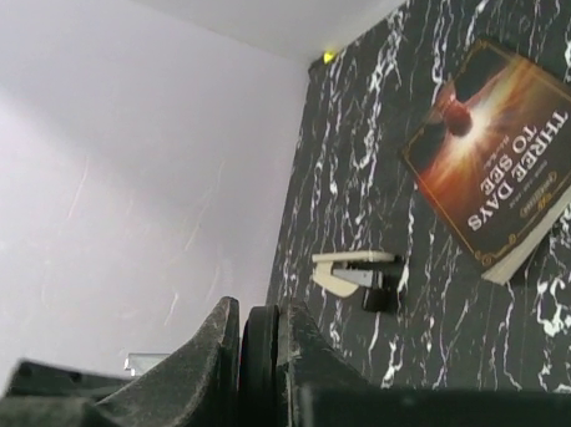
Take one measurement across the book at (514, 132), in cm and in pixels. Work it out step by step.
Actual span ~ 14.1 cm
Edges: (445, 220), (557, 78)
Span in the image = sqrt((557 - 445)**2 + (220 - 78)**2) = 181 px
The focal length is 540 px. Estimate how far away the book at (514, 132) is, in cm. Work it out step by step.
Distance = focal length * actual span / span in the image = 540 * 14.1 / 181 = 42.1 cm
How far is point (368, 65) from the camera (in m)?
0.747
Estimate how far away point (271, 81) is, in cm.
95.8
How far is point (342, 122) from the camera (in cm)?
77.9
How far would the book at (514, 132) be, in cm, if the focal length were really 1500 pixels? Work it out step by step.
Distance = focal length * actual span / span in the image = 1500 * 14.1 / 181 = 116.9 cm
